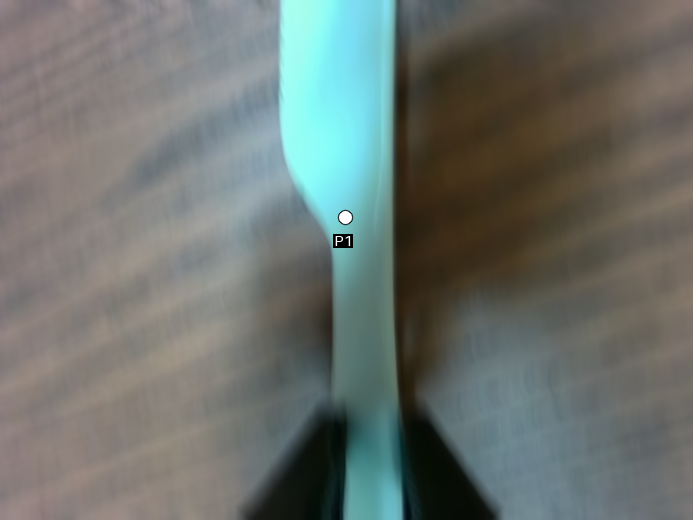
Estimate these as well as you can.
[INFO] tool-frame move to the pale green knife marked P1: Left 0.4 centimetres; up 4.2 centimetres; forward 1.0 centimetres.
